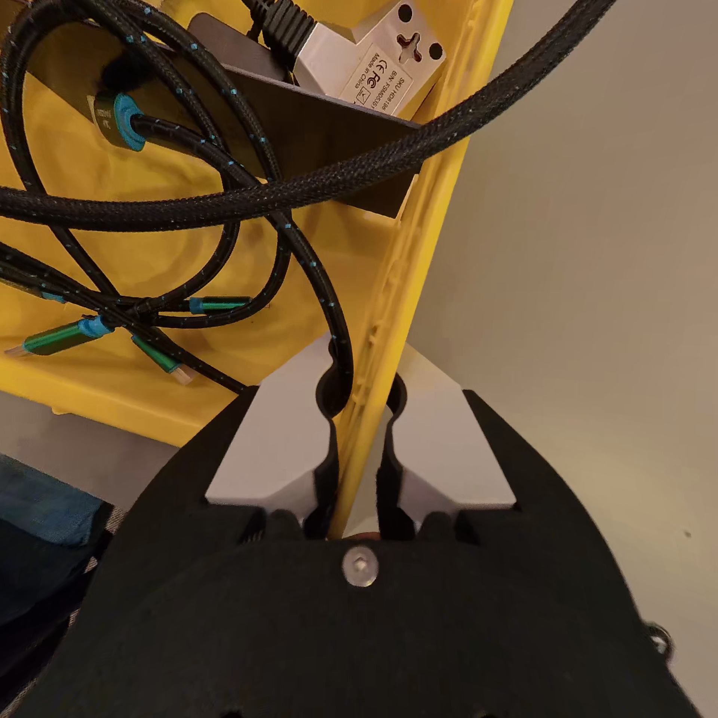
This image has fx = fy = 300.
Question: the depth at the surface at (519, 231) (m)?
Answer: about 0.183 m

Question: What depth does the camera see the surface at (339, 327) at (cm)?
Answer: about 10.7 cm

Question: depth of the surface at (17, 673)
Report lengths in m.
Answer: about 0.384 m

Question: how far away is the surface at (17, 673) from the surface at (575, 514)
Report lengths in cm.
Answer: about 68.5 cm

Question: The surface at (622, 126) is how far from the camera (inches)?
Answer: about 7.0 in

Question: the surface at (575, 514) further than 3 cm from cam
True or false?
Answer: true

